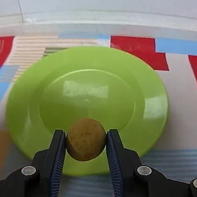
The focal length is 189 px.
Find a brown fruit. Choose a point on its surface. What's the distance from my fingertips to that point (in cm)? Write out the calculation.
Where the fingertips would meet: at (87, 136), depth ~ 12.9 cm
Brown fruit: at (86, 139), depth ~ 11.1 cm
Forward = object depth - fingertip depth = 11.1 - 12.9 = -1.8 cm
Right of the fingertips ~ -0.1 cm
Down from the fingertips ~ -0.3 cm
Total distance = sqrt(forward**2 + right**2 + down**2) = sqrt((-1.8)**2 + (-0.1)**2 + (-0.3)**2) = 1.8 cm
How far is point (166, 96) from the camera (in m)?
0.235
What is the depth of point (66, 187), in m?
0.183
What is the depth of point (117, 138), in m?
0.107
